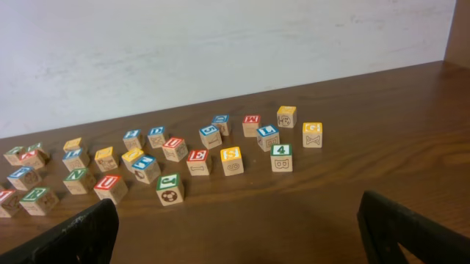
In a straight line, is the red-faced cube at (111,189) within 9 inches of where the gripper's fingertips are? no
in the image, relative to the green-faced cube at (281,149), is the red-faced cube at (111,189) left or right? left
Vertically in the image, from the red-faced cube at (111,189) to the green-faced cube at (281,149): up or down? up
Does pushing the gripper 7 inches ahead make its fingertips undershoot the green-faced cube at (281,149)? yes
